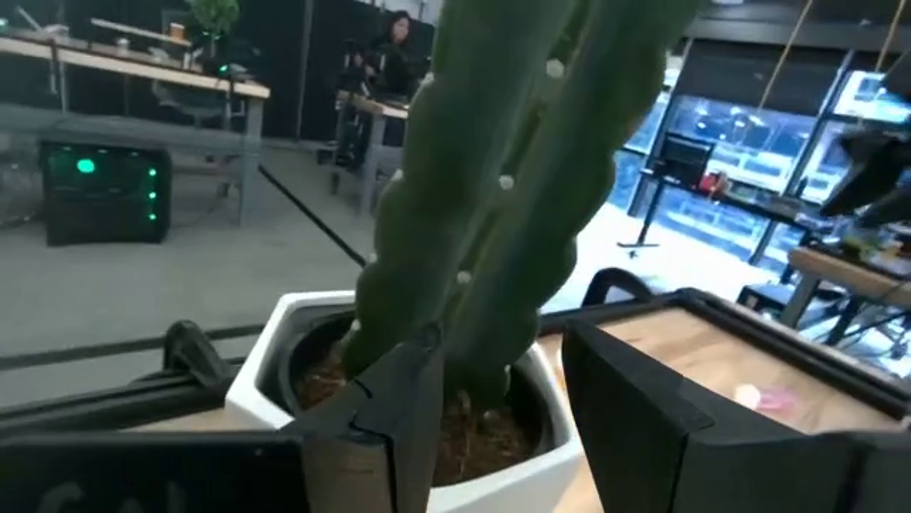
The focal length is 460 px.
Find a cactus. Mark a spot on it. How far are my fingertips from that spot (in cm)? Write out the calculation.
Where the fingertips would meet: at (503, 341), depth ≈ 11.0 cm
Cactus: at (543, 84), depth ≈ 11.6 cm
Ahead = object depth - fingertip depth = 11.6 - 11.0 = 0.6 cm
Right of the fingertips ≈ 1.1 cm
Down from the fingertips ≈ -6.3 cm
Distance = √(ahead² + right² + down²) = √(0.6² + 1.1² + (-6.3)²) = 6.4 cm
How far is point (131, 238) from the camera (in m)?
2.290
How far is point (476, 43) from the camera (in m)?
0.128
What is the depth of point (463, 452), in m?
0.164
